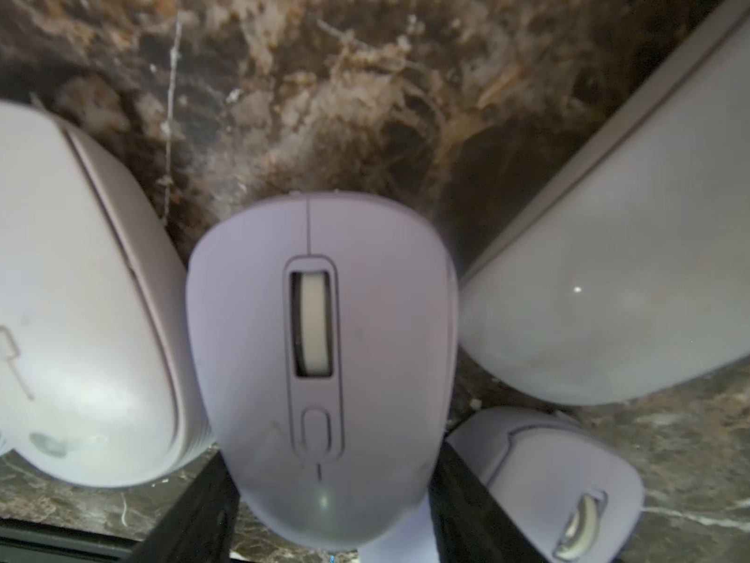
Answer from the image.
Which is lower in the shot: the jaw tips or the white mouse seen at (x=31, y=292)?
The jaw tips

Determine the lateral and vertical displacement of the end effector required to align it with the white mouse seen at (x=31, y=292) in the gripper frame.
Left 61 mm, then up 58 mm

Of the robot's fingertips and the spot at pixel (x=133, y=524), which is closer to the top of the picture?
The robot's fingertips

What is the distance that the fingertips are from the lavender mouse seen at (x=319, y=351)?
About 50 mm

